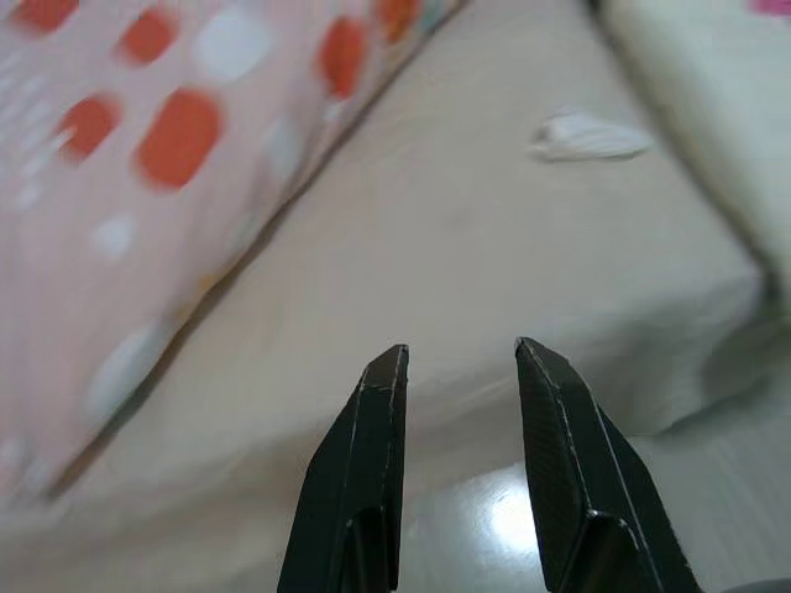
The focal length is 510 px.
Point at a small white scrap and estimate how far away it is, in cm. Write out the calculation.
Pixel: (572, 135)
Edges: (535, 136), (642, 132)
Size in the image = √((642 - 535)² + (136 - 132)²) = 107 px
Actual size ≈ 8.7 cm
Distance from the camera = focal length · actual size / size in the image = 510 · 8.7 / 107 = 41.5 cm
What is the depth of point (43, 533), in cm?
36.3
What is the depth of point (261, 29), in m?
0.374
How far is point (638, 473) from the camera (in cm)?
7.3
